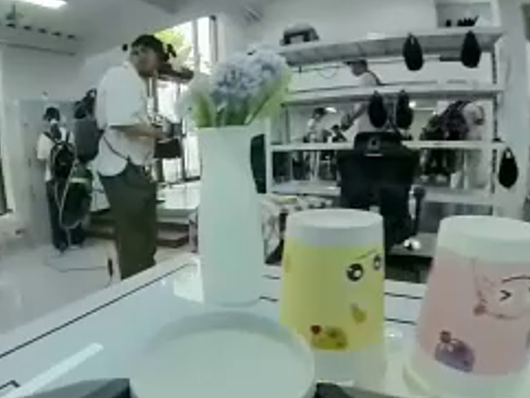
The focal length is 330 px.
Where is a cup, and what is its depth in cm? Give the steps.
Position in the image: (330, 267)
Opposite edges: (282, 295), (381, 295)
Size in the image = 381 - 282 = 99 px
Real size ~ 5.3 cm
Distance from the camera = focal length * real size / size in the image = 330 * 5.3 / 99 = 17.7 cm
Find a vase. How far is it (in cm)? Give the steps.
Position in the image: (229, 212)
Opposite edges: (199, 215), (260, 215)
Size in the image = 260 - 199 = 61 px
Real size ~ 8.2 cm
Distance from the camera = focal length * real size / size in the image = 330 * 8.2 / 61 = 44.4 cm
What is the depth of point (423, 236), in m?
2.71
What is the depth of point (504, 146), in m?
1.98
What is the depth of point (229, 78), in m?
0.36
